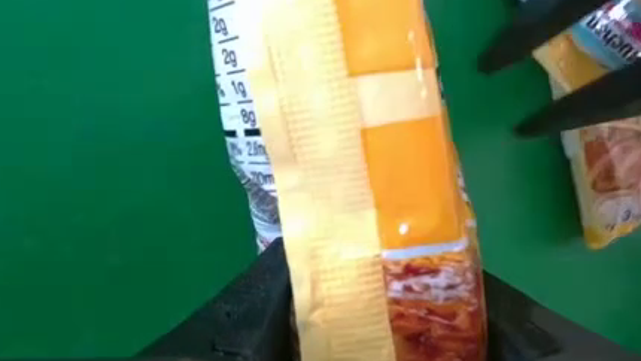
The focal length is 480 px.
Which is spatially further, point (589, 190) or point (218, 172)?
point (589, 190)

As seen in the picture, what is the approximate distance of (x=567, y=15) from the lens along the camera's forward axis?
0.17 metres

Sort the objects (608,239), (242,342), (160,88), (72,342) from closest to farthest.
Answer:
(242,342) → (72,342) → (160,88) → (608,239)

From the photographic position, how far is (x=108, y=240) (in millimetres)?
154

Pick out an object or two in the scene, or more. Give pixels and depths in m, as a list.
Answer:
- yellow packet (377, 127): 0.071 m

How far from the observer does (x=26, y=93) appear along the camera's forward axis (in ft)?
0.48

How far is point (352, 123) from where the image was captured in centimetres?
7.2

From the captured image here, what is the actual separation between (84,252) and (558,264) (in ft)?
0.74

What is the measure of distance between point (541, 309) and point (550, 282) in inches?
7.85

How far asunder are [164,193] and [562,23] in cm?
15.1

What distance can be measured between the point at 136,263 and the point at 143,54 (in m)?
0.07

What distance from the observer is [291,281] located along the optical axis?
0.08m

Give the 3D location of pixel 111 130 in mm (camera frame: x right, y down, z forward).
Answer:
(-69, -17, 158)

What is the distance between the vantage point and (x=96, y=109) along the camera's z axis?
15.6 centimetres

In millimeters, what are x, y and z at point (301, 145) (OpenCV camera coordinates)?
(-3, -5, 74)

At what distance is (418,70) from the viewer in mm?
71

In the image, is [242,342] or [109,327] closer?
[242,342]

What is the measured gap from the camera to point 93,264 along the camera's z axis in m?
0.15
